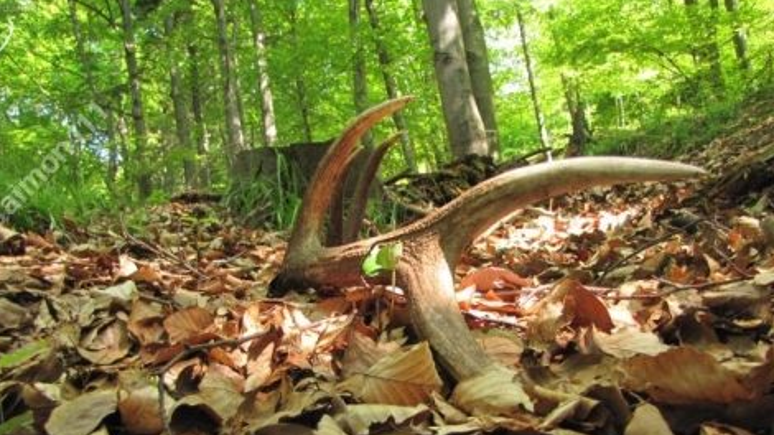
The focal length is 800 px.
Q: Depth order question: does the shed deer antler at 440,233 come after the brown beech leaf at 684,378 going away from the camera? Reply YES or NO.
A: YES
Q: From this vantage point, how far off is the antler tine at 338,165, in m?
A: 0.882 m
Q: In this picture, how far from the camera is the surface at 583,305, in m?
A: 0.683 m
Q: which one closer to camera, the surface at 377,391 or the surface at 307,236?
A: the surface at 377,391
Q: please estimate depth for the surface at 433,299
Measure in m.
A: 0.703 m
